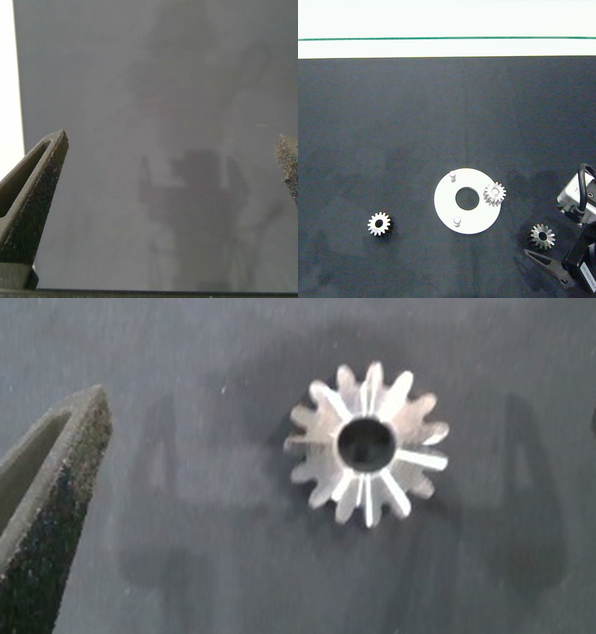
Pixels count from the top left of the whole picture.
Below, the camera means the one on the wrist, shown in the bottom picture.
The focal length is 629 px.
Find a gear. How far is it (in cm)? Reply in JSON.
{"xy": [367, 447], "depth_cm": 16.5}
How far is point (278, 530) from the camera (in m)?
0.189
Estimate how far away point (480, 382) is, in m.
0.181
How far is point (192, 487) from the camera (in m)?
0.190
